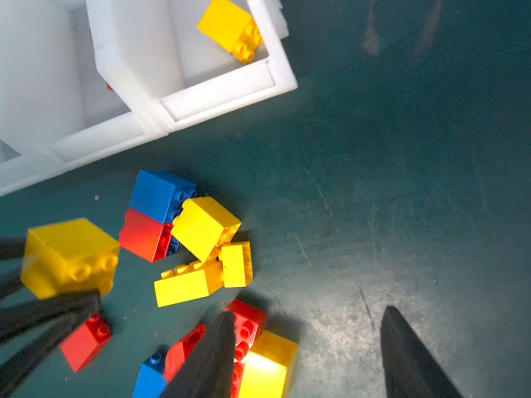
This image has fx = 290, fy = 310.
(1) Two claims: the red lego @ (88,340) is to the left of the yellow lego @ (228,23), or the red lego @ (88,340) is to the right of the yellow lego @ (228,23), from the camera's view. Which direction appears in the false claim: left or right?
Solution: Right
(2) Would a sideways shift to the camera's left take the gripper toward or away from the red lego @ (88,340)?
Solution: Toward
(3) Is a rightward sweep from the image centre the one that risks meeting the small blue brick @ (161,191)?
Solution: No
